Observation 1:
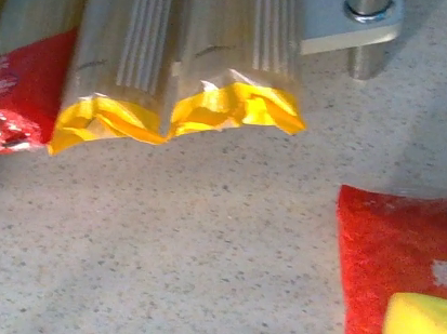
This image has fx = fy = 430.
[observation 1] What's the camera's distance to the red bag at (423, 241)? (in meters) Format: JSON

{"result_m": 0.234}

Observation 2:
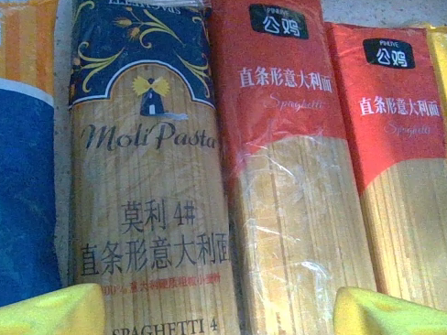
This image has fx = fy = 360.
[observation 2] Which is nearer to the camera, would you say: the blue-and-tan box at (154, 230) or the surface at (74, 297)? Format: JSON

{"result": "surface at (74, 297)"}

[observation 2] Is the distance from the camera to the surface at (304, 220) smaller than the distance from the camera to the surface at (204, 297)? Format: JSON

{"result": false}

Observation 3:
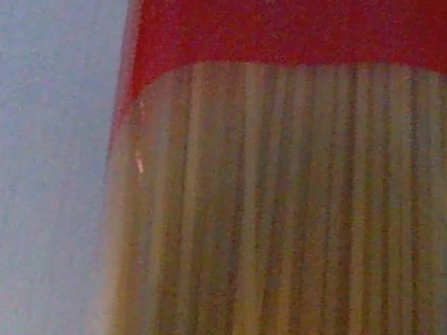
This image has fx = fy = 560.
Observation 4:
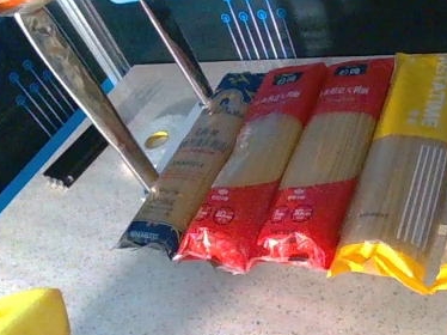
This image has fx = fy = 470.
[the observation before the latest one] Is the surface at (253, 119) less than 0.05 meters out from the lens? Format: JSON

{"result": false}

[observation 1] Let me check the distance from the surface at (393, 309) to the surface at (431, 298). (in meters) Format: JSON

{"result_m": 0.008}

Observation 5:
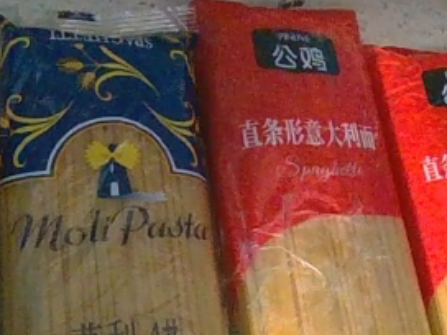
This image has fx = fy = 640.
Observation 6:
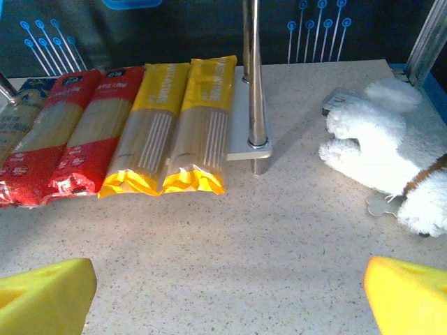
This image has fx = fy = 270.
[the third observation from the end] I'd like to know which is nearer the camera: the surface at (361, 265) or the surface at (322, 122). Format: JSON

{"result": "surface at (361, 265)"}

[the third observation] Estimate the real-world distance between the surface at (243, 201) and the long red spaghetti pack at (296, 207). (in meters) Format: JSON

{"result_m": 0.009}

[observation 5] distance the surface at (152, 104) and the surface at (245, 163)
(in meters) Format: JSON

{"result_m": 0.042}

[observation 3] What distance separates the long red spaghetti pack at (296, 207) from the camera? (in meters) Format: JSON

{"result_m": 0.096}

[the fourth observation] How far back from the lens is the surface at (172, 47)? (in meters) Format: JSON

{"result_m": 0.601}

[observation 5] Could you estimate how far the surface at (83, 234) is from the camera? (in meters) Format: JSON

{"result_m": 0.218}

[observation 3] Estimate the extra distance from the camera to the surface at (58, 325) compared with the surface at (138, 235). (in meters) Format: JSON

{"result_m": 0.027}

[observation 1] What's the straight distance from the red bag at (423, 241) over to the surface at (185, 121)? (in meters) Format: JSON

{"result_m": 0.145}

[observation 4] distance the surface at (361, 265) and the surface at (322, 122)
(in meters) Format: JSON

{"result_m": 0.174}

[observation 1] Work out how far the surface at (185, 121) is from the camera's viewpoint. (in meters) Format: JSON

{"result_m": 0.251}

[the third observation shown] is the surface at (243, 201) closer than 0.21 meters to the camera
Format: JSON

{"result": true}

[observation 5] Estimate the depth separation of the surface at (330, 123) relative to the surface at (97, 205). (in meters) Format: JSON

{"result_m": 0.041}

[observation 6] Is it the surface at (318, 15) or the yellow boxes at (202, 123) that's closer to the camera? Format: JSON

{"result": "yellow boxes at (202, 123)"}

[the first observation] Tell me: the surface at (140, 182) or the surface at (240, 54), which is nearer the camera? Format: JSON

{"result": "surface at (240, 54)"}

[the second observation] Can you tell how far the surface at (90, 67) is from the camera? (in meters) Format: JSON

{"result_m": 0.177}

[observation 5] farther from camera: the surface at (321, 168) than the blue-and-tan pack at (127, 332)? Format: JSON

{"result": true}

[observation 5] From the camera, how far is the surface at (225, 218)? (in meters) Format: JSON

{"result_m": 0.245}

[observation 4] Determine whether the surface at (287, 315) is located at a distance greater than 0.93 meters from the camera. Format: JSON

{"result": false}

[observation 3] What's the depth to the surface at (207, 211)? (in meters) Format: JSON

{"result_m": 0.100}

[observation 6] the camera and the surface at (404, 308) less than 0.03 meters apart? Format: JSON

{"result": false}

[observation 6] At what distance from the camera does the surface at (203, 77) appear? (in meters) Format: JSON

{"result_m": 0.467}

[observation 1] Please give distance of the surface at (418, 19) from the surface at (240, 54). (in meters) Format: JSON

{"result_m": 0.185}

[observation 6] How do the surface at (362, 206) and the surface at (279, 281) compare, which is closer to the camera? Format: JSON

{"result": "surface at (279, 281)"}

